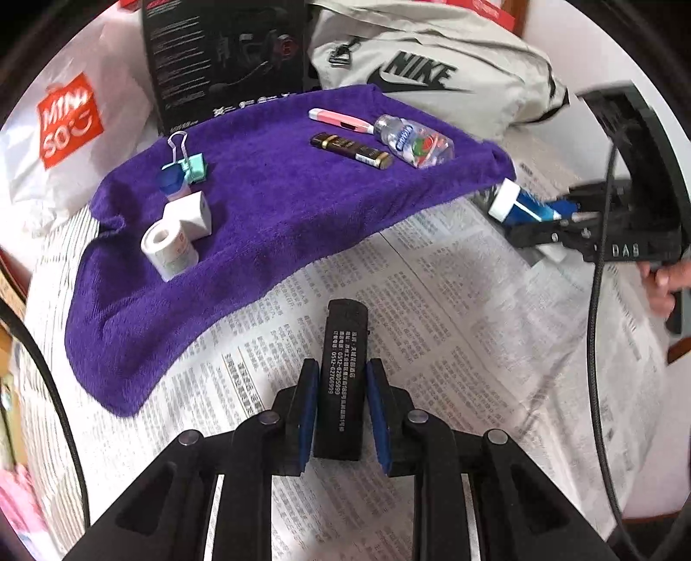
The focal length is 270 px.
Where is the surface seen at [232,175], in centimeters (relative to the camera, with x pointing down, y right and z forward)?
(-11.1, -9.7, 20.3)

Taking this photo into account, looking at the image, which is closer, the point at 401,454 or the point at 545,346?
the point at 401,454

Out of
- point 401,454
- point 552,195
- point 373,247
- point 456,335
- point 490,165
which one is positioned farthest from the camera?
point 552,195

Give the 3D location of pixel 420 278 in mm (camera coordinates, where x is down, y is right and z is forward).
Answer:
(-13, 50, 161)

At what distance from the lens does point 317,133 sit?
0.246 metres

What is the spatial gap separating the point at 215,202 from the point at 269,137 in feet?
0.377

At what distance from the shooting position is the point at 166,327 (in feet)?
0.371

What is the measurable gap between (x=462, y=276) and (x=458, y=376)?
0.069 m

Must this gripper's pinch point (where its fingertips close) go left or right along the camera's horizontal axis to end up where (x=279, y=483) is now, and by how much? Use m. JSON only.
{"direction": "left", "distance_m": 0.028}

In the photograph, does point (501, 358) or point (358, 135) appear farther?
point (358, 135)

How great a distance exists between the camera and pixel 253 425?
7.3cm

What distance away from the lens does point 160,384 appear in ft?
0.389

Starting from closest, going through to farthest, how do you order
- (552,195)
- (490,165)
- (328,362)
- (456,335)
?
(328,362) < (456,335) < (490,165) < (552,195)

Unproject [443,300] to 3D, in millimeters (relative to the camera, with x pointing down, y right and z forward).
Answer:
(0, 63, 154)

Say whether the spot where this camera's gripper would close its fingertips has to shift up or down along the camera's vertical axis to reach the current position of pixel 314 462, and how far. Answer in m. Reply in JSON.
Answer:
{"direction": "down", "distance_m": 0.040}

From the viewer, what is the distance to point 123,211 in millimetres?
161

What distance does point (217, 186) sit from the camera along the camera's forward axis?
19.5cm

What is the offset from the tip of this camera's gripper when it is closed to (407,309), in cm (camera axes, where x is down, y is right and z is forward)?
(-2.9, 3.8, 2.0)

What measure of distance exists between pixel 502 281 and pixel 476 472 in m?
0.143

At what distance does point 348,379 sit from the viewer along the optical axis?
115 mm

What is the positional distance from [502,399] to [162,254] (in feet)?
0.679

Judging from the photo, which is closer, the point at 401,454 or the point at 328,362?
the point at 401,454

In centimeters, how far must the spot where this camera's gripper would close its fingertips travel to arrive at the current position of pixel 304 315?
3.7

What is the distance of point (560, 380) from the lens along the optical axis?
0.379 ft

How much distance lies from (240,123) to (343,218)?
0.667 feet

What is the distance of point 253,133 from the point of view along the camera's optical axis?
241mm

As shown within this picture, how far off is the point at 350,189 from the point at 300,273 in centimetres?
8.5
